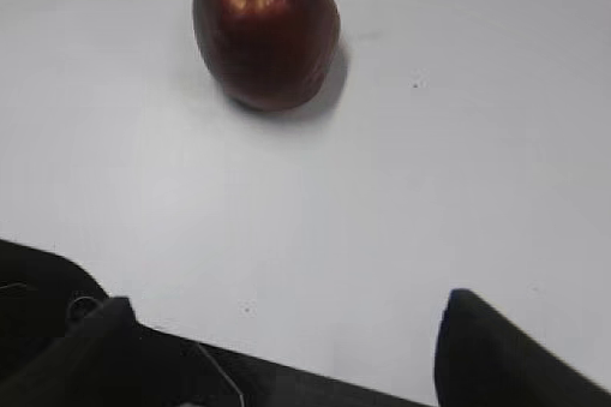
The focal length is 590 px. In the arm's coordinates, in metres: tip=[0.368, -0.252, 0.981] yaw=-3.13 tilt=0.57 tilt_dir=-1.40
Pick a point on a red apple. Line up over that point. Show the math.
Red apple: at (267, 22)
Where the gripper would land: (322, 317)
Offset right in the image ≈ -0.020 m
Offset up in the image ≈ 0.128 m
Image right, in the arm's axes = (cos(yaw), sin(yaw)) = (cos(-3.13), sin(-3.13)) = (-1.000, -0.012)
Image up, in the arm's axes = (-sin(yaw), cos(yaw)) = (0.012, -1.000)
Move = offset right × image right + offset up × image up = -0.020 × (-1.000, -0.012) + 0.128 × (0.012, -1.000) = (0.022, -0.128) m
New position = tip + move = (0.368, -0.252) + (0.022, -0.128) = (0.390, -0.380) m
Distance to move = √(0.022² + (-0.128)²) = 0.130 m
Lined up to begin with (within 0.02 m)? 0.130 ≥ 0.02, so no
